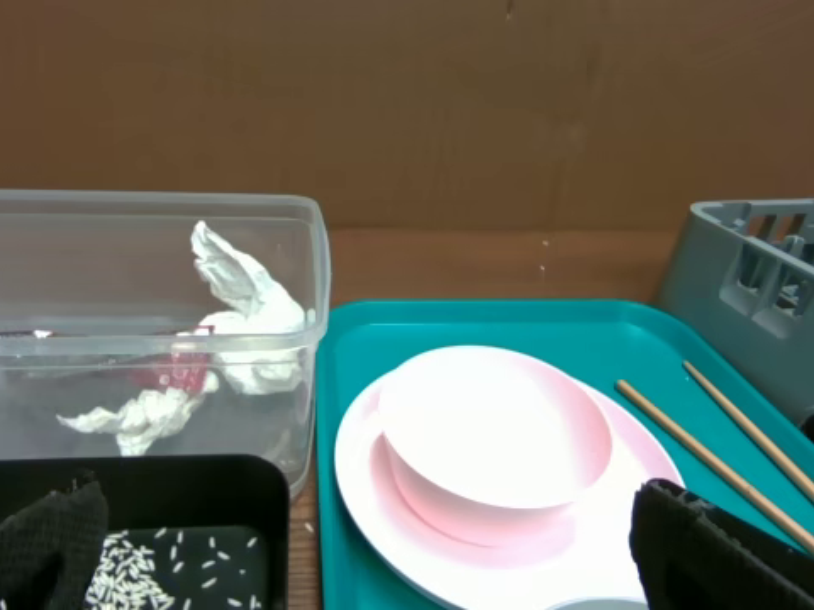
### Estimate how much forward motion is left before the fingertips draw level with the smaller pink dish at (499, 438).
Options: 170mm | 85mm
170mm

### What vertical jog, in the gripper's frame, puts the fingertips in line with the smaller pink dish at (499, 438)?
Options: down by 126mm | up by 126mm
down by 126mm

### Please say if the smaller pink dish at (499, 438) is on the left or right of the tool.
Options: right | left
right

